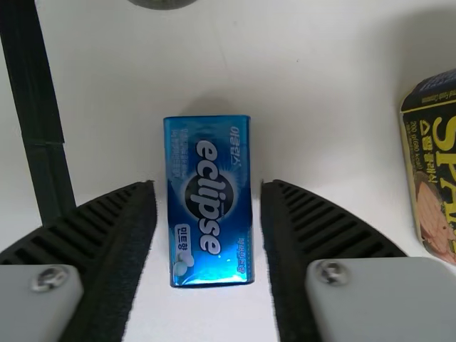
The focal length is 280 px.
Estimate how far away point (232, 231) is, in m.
0.108
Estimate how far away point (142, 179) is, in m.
0.144
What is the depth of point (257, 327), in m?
0.152
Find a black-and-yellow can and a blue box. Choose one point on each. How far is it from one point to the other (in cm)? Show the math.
Black-and-yellow can: pixel (434, 167), depth ~ 12.7 cm
Blue box: pixel (211, 203), depth ~ 10.7 cm
Difference in the image plane ~ 10.2 cm
Depth difference = 12.7 - 10.7 = 2.0 cm
Straight-line distance = sqrt(difference in the image plane**2 + depth difference**2) = sqrt(10.2**2 + 2.0**2) = 10.4 cm
